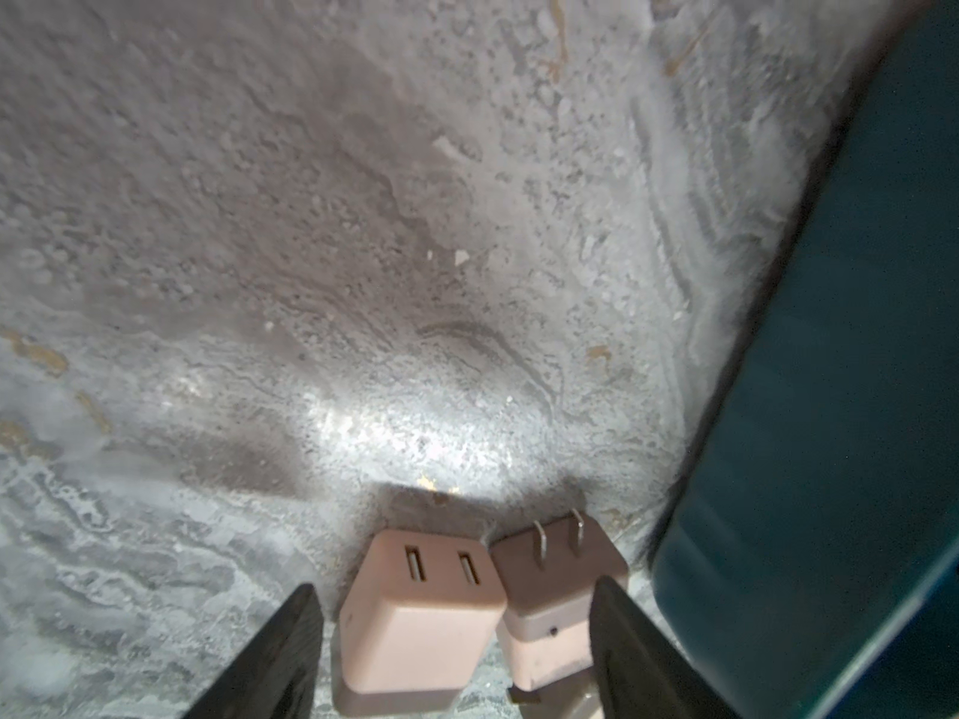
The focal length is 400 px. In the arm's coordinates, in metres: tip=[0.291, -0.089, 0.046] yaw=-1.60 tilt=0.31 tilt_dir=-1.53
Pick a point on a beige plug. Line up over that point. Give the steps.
Beige plug: pixel (424, 607)
Going straight down, the gripper lands at: (424, 496)
Offset right in the image ≈ -0.007 m
Offset up in the image ≈ -0.011 m
Image right, in the arm's axes = (cos(yaw), sin(yaw)) = (cos(-1.60), sin(-1.60)) = (-0.029, -1.000)
Image up, in the arm's axes = (-sin(yaw), cos(yaw)) = (1.000, -0.029)
Move = offset right × image right + offset up × image up = -0.007 × (-0.029, -1.000) + (-0.011) × (1.000, -0.029) = (-0.011, 0.007) m
New position = tip + move = (0.291, -0.089) + (-0.011, 0.007) = (0.280, -0.082) m
Distance to move = √((-0.011)² + 0.007²) = 0.013 m
Lined up to begin with (within 0.02 m)? 0.013 < 0.02, so yes
